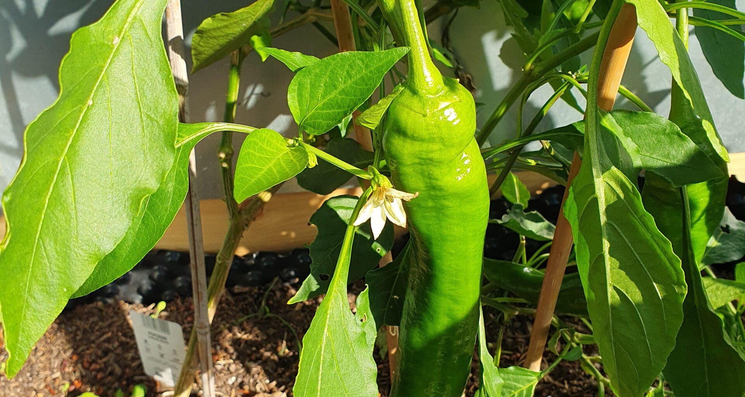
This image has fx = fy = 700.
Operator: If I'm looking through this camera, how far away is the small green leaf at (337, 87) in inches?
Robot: 10.2
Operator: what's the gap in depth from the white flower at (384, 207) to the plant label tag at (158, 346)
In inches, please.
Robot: 8.4
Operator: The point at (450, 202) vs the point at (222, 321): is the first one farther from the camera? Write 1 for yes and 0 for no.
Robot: 0
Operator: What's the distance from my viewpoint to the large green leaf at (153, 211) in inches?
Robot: 10.7
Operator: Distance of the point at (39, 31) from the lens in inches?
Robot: 19.7
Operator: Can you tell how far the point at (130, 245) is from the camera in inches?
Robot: 10.7
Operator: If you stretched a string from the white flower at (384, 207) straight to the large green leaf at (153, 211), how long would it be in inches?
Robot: 3.6
